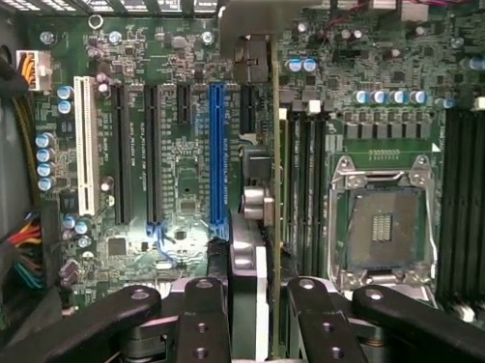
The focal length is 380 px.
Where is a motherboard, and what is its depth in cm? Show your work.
Location: (153, 138)
Edge pixels: (37, 162), (445, 149)
Apparent span = sqrt((445 - 37)^2 + (162 - 149)^2) = 408 px
Actual span: about 27.3 cm
Depth = focal length * actual span / apparent span = 380 * 27.3 / 408 = 25.4 cm
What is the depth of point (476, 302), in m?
0.267
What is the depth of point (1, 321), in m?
0.182
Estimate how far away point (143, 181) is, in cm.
24.8
